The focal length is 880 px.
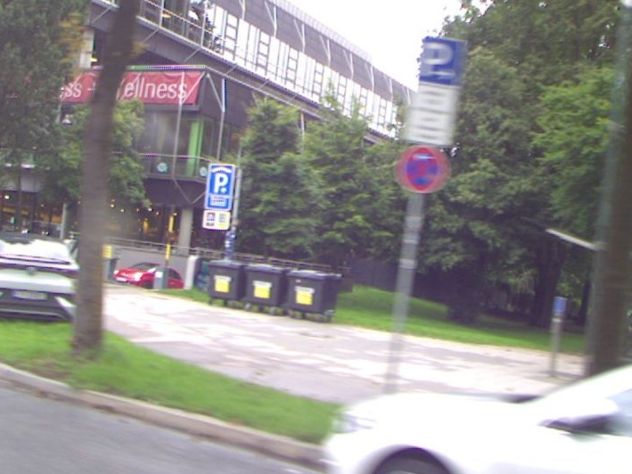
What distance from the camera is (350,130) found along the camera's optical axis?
120 feet

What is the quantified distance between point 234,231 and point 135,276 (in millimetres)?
6528

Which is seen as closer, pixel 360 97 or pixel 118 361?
pixel 118 361

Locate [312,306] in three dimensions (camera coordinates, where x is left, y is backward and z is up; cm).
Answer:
(10, -2391, -182)

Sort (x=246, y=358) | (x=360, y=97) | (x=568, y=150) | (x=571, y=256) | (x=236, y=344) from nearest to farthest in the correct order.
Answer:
(x=246, y=358)
(x=236, y=344)
(x=568, y=150)
(x=360, y=97)
(x=571, y=256)

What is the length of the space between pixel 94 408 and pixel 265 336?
9.34 meters

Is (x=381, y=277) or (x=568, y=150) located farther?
(x=381, y=277)

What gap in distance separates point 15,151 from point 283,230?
13.6m

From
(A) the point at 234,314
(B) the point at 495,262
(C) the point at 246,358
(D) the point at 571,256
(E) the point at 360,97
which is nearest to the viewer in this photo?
(C) the point at 246,358

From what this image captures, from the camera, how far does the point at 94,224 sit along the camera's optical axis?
33.8 ft

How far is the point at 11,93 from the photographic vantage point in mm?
36582

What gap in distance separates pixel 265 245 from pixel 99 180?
21798 mm

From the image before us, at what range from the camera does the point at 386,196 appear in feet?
115

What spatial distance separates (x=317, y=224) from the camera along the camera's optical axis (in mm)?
35157

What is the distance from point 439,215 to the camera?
35.4 metres

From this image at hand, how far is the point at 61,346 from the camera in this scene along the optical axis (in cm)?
1129

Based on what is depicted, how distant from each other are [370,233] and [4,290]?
22.6m

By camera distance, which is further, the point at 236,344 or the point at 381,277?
the point at 381,277

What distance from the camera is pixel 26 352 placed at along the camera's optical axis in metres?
10.6

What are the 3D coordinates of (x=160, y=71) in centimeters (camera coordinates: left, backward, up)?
(770, -4348, 782)

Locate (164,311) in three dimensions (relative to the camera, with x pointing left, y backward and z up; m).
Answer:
(3.80, -21.84, -1.79)

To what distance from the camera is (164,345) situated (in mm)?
14092

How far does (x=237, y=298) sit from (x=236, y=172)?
20.2ft
